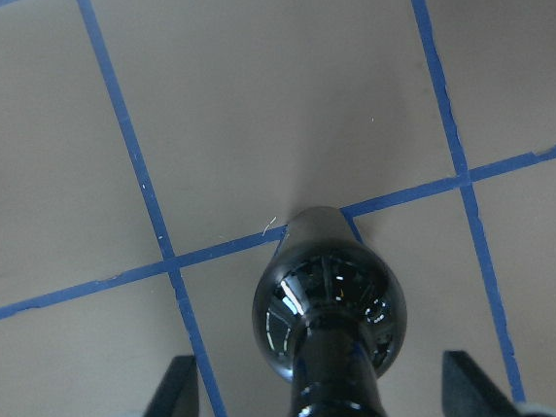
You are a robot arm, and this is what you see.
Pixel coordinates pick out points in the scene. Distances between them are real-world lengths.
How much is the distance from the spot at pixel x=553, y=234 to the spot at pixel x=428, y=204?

100 millimeters

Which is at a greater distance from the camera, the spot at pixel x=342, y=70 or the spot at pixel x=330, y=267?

the spot at pixel x=342, y=70

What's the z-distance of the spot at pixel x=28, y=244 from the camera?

380 millimeters

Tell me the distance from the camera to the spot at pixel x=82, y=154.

365 millimeters

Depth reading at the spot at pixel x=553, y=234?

344 millimeters

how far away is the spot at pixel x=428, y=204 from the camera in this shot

349 millimeters

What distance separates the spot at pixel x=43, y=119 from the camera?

364 millimeters

